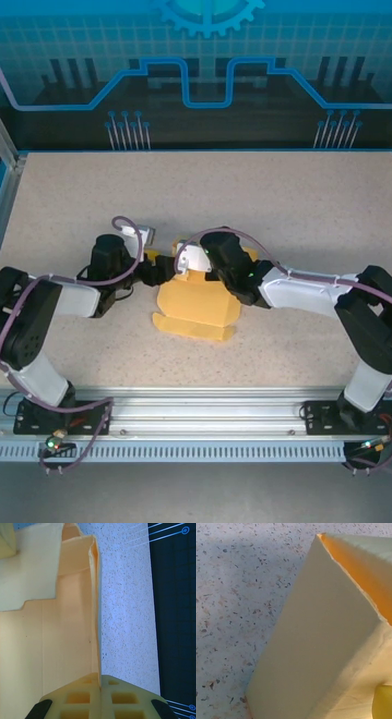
In this image, which is closer: the upright wall at (x=326, y=641) or the surface at (x=218, y=624)?
the upright wall at (x=326, y=641)
For this image, determine the depth of the surface at (x=288, y=699). (in centimetres)
11.4cm
Work out how far the surface at (x=198, y=574) is from the camera's viewpoint. (in centimetres)
17.4cm
Estimate, in the real 3D scene, the distance from the upright wall at (x=326, y=641) to the surface at (x=386, y=698). (in centimetres)
2.5cm
The surface at (x=222, y=630) or the surface at (x=378, y=614), which one's closer?
the surface at (x=378, y=614)
Give me the range from the camera to the surface at (x=386, y=698). (in centimetres)
8.7cm
Give the depth of the surface at (x=216, y=674) relative to the camera. (in centimetres)
15.2cm
